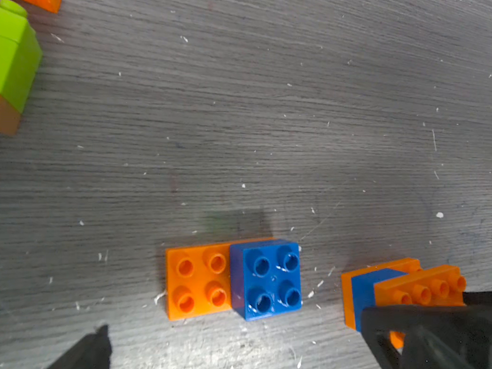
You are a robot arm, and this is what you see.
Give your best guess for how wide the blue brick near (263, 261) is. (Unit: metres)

0.035

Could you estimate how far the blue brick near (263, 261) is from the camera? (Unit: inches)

6.0

